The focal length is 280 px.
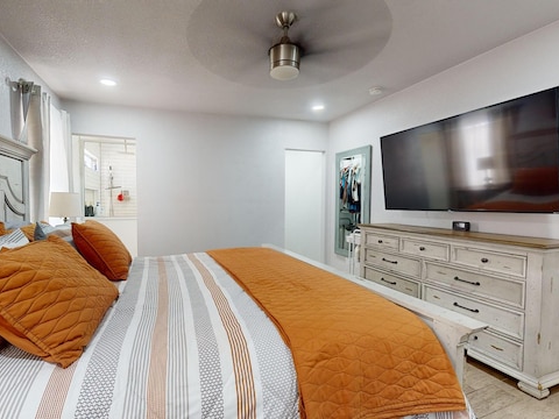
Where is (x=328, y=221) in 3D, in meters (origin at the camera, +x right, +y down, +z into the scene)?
(0.75, 0.19, 4.48)

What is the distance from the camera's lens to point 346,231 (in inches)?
163

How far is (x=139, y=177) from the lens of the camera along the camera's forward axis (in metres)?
3.41

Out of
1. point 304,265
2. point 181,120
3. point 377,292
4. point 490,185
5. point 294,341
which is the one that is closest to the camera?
point 294,341

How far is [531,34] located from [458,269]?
1.77m

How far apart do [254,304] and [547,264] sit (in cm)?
179

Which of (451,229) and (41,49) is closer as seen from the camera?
(41,49)

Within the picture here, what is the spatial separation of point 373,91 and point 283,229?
216 cm

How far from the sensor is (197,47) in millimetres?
2090

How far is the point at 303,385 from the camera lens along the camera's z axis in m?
0.84

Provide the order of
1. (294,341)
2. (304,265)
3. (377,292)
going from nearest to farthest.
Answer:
(294,341) → (377,292) → (304,265)

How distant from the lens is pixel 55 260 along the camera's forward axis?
958mm

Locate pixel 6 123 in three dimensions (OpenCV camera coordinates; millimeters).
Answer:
(-2047, -641, 1890)

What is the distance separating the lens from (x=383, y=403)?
924 mm

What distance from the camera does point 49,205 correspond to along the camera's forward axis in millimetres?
2412

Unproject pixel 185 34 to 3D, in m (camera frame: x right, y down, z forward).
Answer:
(-0.68, -1.25, 1.92)

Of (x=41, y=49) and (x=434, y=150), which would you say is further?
(x=434, y=150)

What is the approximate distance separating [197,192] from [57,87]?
189cm

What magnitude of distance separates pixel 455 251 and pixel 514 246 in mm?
394

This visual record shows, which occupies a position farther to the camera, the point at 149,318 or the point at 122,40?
the point at 122,40

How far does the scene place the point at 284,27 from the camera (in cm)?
183

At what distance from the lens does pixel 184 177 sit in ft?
11.9

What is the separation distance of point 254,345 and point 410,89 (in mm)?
3157
